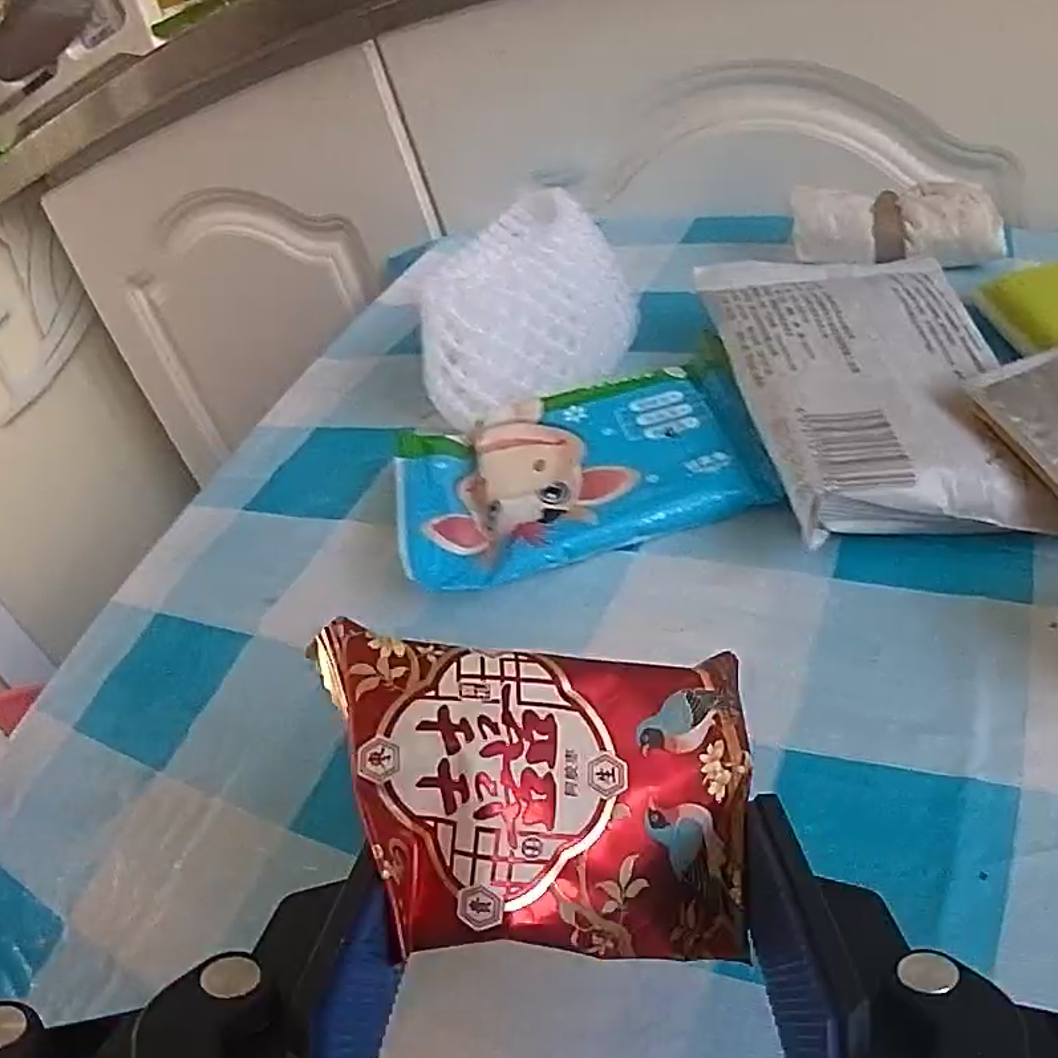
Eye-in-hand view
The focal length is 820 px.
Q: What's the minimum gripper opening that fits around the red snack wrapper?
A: Roughly 56 mm
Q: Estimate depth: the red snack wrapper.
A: Roughly 107 mm
